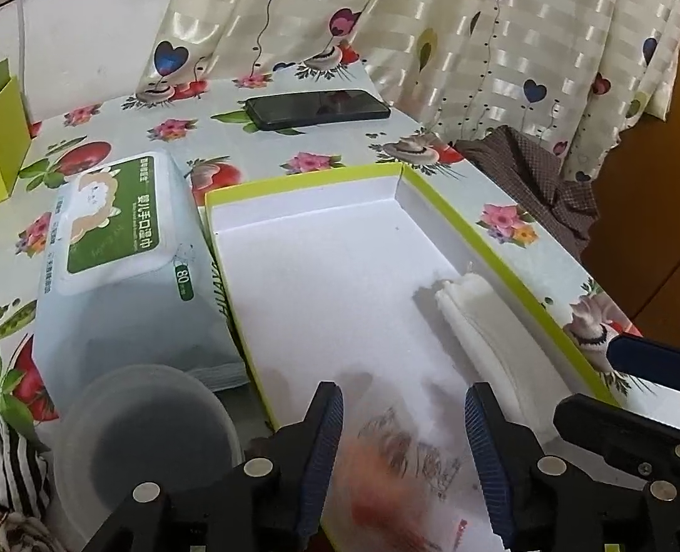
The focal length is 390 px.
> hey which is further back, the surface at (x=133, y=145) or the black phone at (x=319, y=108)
I think the black phone at (x=319, y=108).
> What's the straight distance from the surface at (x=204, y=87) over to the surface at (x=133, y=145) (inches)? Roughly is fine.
approx 7 inches
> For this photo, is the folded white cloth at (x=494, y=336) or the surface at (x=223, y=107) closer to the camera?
The closer one is the folded white cloth at (x=494, y=336).
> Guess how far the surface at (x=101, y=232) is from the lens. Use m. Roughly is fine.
The camera is 0.16 metres from the surface at (x=101, y=232).
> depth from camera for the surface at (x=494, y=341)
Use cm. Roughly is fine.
Looks like 19 centimetres.
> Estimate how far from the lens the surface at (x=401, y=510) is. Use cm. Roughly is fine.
Roughly 15 centimetres from the viewpoint.
